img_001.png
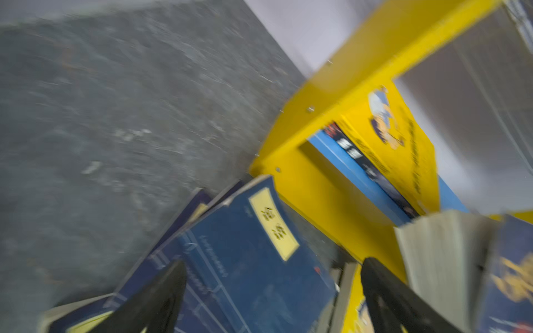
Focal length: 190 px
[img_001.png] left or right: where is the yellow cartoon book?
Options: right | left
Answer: right
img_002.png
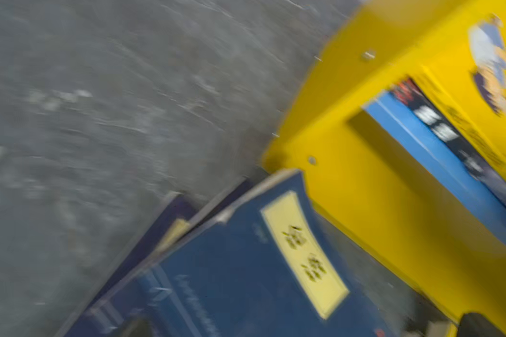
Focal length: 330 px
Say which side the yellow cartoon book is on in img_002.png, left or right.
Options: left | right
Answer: right
